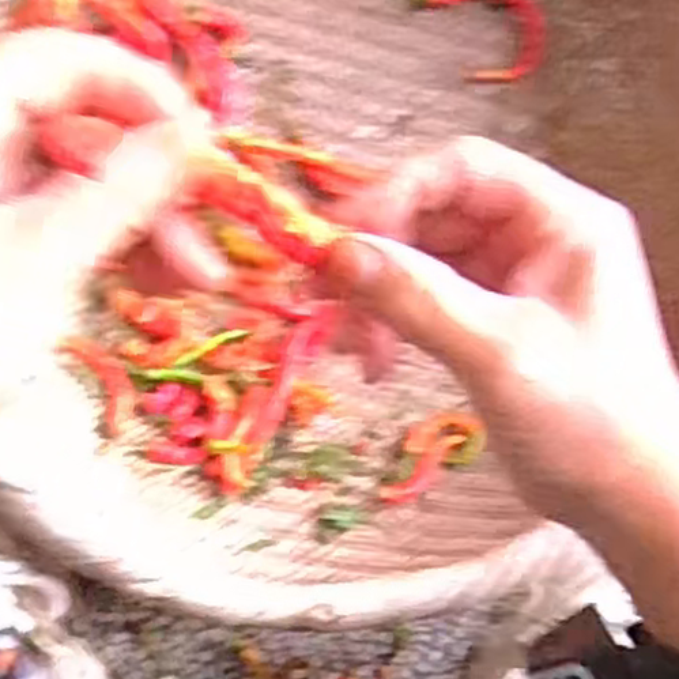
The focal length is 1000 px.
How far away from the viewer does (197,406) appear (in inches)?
24.44

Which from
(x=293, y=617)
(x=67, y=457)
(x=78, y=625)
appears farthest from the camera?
(x=78, y=625)

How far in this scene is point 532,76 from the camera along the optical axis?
2.250 ft

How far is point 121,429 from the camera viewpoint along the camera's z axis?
23.91 inches

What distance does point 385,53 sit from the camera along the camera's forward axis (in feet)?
2.225

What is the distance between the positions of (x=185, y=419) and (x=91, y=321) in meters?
0.085

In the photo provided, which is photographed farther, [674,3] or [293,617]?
[674,3]

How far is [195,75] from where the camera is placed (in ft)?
2.090

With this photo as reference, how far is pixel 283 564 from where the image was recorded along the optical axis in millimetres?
581

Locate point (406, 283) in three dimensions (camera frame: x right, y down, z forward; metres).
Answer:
(0.017, -0.014, 0.258)

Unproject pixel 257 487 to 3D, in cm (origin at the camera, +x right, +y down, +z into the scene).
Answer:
(-5.0, 9.1, 61.2)

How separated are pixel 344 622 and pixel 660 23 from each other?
1.338 ft

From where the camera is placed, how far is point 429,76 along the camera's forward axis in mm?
679

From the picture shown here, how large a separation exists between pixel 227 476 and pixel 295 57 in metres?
0.275

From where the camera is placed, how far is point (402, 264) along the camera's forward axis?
10.28 inches

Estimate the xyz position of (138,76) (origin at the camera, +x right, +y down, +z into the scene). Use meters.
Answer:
(-0.047, -0.062, 0.245)

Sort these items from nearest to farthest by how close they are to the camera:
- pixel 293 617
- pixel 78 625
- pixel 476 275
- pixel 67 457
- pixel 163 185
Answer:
pixel 163 185
pixel 476 275
pixel 293 617
pixel 67 457
pixel 78 625

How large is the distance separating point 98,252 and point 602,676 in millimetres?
193

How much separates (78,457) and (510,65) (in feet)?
1.230

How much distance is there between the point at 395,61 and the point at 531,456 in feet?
1.543

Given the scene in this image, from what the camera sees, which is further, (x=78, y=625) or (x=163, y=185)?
(x=78, y=625)

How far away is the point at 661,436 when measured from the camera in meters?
0.274
